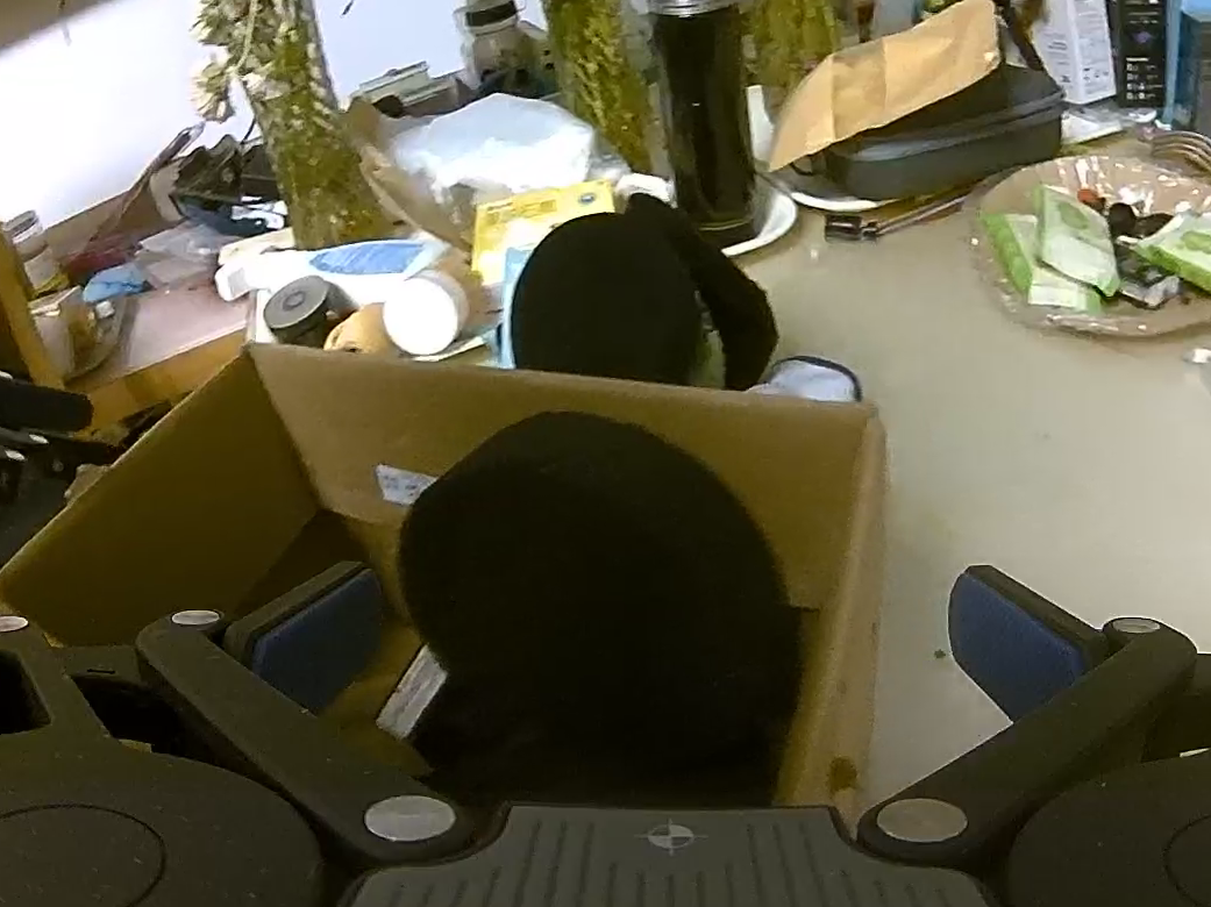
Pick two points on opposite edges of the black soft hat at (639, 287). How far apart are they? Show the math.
Actual span ≈ 13.2 cm
Endpoints: (520, 275), (767, 300)
Apparent span = sqrt((767 - 520)^2 + (300 - 275)^2) = 248 px
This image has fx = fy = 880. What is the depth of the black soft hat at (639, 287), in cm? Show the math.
Depth = focal length * actual span / apparent span = 880 * 13.2 / 248 = 46.8 cm
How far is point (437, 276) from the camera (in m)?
0.57
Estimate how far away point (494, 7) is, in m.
1.00
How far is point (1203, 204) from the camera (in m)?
0.58
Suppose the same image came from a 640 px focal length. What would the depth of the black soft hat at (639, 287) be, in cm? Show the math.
Depth = focal length * actual span / apparent span = 640 * 13.2 / 248 = 34.1 cm
